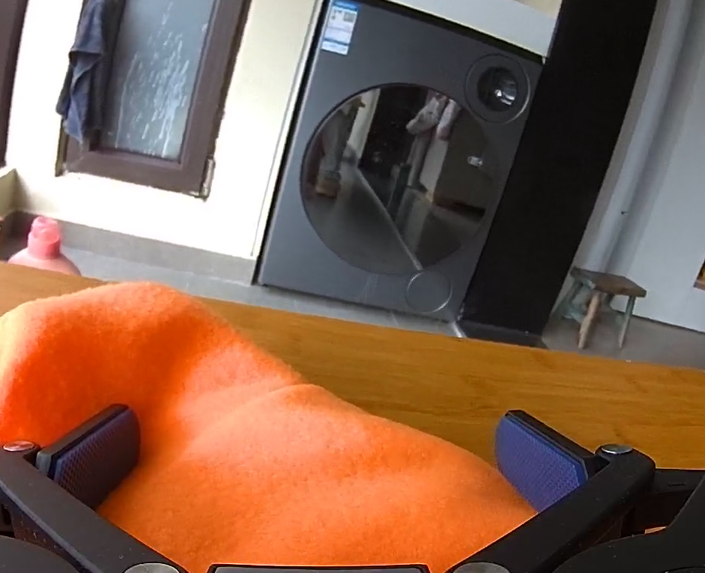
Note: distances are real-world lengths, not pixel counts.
<question>The point at x=578, y=410 to the point at x=460, y=437, how far? A rough figure will do. Say it as you would aloud.</question>
<answer>Eleven centimetres.</answer>
<question>How far away does the point at x=169, y=107 sit from the point where this was shot? A rough figure will do. Say it as you would aloud.</question>
<answer>One hundred forty-three centimetres.</answer>
<question>How far is the point at x=460, y=437 from me, looking through this camera? A rough figure will do. Say it as you would aloud.</question>
<answer>Twenty-seven centimetres.</answer>
<question>Of the point at x=174, y=228 and the point at x=578, y=410, which has the smaller depth?</question>
<answer>The point at x=578, y=410.</answer>
<question>For this image, determine the depth of the point at x=619, y=12. A rough figure will do. Say it as you would aloud.</question>
<answer>One hundred forty-one centimetres.</answer>
